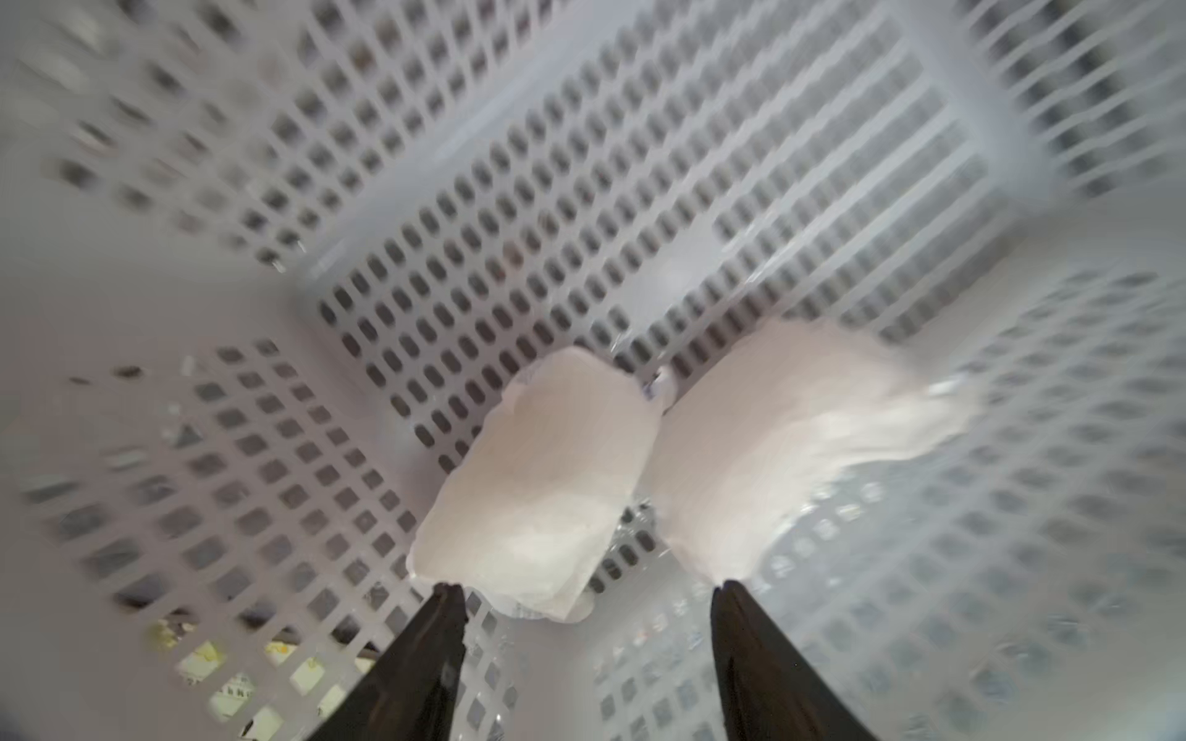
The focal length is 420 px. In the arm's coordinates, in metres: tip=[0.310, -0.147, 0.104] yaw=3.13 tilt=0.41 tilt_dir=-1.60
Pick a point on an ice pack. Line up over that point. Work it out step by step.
Ice pack: pixel (539, 474)
Where the gripper would land: (587, 517)
Offset right in the picture: about -0.017 m
Offset up in the picture: about 0.014 m
Picture right, in the arm's axes = (cos(yaw), sin(yaw)) = (cos(3.13), sin(3.13)) = (-1.000, 0.012)
Picture up, in the arm's axes = (-sin(yaw), cos(yaw)) = (-0.012, -1.000)
Move = offset right * picture right + offset up * picture up = -0.017 * (-1.000, 0.012) + 0.014 * (-0.012, -1.000) = (0.017, -0.014) m
Goal = tip + move = (0.310, -0.147) + (0.017, -0.014) = (0.327, -0.161) m
Distance to move = sqrt(0.017^2 + (-0.014)^2) = 0.022 m
Already lined up (within 0.02 m)? 0.022 >= 0.02, so no
